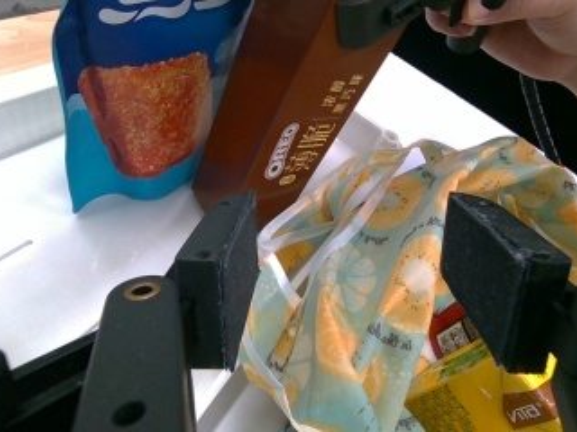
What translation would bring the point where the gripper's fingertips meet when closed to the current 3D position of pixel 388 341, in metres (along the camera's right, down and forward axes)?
(0.026, 0.047, 0.053)

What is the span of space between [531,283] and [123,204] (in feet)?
0.799

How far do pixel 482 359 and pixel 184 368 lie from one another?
0.156m

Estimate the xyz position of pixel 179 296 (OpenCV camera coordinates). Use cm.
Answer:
(-2.1, 1.5, 7.5)

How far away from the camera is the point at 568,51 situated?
0.239 metres

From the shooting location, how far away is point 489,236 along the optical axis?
80 mm

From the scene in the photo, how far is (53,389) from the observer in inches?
2.56

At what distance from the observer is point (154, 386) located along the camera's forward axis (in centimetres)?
5.2

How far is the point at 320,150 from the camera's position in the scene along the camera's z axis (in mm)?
235

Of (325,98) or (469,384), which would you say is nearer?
(469,384)

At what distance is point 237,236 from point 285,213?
183 millimetres

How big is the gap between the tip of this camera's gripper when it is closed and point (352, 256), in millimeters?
101

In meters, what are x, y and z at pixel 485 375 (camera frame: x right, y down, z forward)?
(0.085, 0.069, 0.162)

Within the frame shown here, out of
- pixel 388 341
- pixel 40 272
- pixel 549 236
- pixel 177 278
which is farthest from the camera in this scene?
pixel 549 236

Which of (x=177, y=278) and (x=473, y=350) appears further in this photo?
(x=473, y=350)

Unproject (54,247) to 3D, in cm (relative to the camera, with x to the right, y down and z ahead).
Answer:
(-13.2, 1.8, 22.8)

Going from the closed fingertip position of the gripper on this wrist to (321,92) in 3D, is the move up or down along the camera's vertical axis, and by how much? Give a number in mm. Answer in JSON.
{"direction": "up", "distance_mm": 68}

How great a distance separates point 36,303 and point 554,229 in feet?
1.114

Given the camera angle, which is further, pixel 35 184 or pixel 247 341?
pixel 35 184

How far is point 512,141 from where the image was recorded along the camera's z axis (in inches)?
10.03

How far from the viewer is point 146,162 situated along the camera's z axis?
24.0cm

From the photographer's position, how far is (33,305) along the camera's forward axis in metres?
0.206

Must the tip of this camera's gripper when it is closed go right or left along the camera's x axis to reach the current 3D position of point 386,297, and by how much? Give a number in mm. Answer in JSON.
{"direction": "right", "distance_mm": 26}

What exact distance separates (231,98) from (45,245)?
5.28 inches

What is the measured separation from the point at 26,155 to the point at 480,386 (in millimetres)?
291

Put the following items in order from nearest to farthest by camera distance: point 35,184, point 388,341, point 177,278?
point 177,278, point 388,341, point 35,184

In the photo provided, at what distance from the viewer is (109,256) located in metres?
0.234
